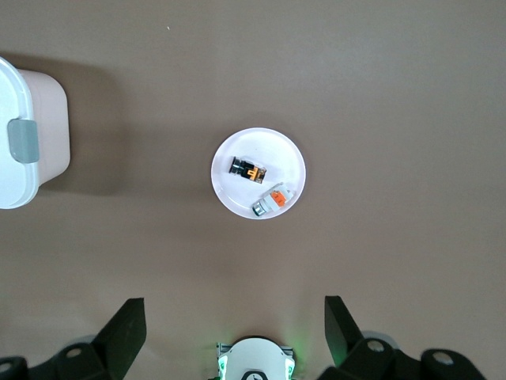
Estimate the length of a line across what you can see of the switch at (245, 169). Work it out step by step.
Physical size ≈ 6.6 cm
Opposite edges: (231, 164), (264, 176)
Size in the image = √((264 − 231)² + (176 − 164)²) = 35 px
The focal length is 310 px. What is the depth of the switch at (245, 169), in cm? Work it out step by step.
Depth = focal length × physical size / size in the image = 310 × 6.6 / 35 = 58.5 cm
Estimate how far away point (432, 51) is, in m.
0.533
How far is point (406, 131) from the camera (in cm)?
57.8
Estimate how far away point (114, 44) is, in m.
0.551
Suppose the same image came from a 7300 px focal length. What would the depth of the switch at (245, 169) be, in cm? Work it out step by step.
Depth = focal length × physical size / size in the image = 7300 × 6.6 / 35 = 1376.6 cm
